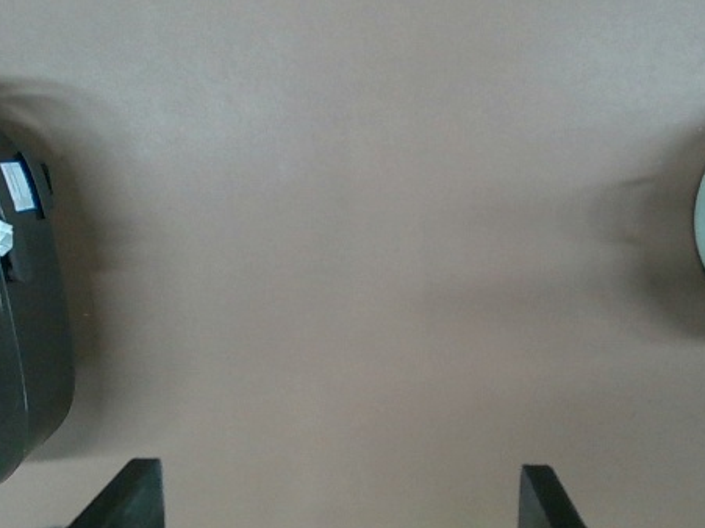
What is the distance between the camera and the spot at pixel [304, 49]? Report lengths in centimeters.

approx. 61 cm

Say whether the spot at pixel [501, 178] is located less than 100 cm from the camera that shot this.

yes

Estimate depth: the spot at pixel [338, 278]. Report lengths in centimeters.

approx. 66 cm

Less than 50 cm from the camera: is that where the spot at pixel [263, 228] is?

no

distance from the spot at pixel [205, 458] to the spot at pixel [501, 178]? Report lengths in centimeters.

approx. 46 cm

